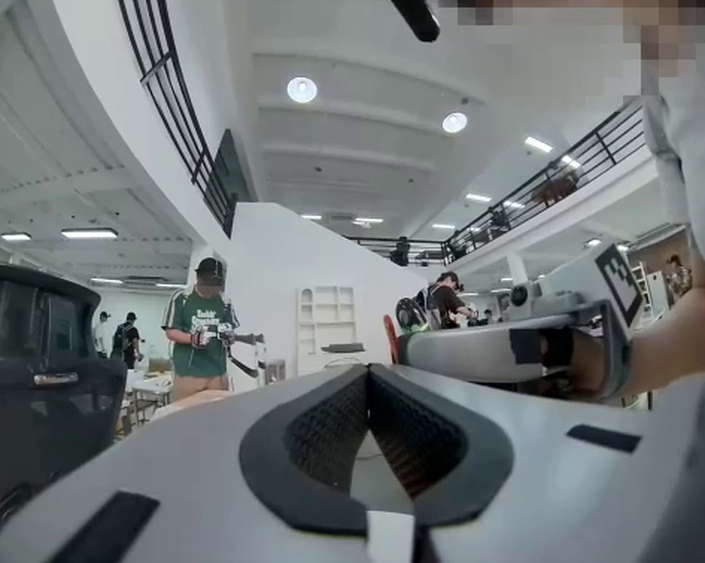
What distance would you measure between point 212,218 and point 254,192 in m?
2.362

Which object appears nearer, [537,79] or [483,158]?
[537,79]

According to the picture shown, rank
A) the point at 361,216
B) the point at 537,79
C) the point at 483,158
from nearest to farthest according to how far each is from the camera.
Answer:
the point at 537,79
the point at 483,158
the point at 361,216

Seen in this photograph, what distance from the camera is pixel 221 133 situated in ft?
10.492

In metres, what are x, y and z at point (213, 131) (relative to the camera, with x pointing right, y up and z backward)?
(-2.314, 2.388, -2.916)

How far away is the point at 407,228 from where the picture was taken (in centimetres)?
672.3

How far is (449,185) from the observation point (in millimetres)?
5175

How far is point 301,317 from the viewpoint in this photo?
11.990 ft

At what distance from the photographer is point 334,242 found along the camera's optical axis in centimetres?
412.8

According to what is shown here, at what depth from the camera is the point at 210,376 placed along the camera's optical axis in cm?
140.8

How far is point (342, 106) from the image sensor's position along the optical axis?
11.519 feet

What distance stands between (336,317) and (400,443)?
12.311 ft

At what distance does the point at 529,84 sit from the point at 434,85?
1.844 metres

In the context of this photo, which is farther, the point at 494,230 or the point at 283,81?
the point at 494,230

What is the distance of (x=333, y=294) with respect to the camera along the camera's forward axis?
152.56 inches

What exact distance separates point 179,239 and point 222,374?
2.761 meters

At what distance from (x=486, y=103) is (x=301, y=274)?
484.6 centimetres

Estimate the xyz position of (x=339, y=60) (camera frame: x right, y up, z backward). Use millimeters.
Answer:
(-282, 3618, -2709)

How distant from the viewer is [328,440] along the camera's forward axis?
7.9cm

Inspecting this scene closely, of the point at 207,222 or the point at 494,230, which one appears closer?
the point at 207,222

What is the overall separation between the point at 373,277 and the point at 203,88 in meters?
4.101

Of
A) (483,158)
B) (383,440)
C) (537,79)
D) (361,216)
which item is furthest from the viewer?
(361,216)

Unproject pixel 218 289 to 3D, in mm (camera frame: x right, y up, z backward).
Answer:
(-989, -73, -1547)
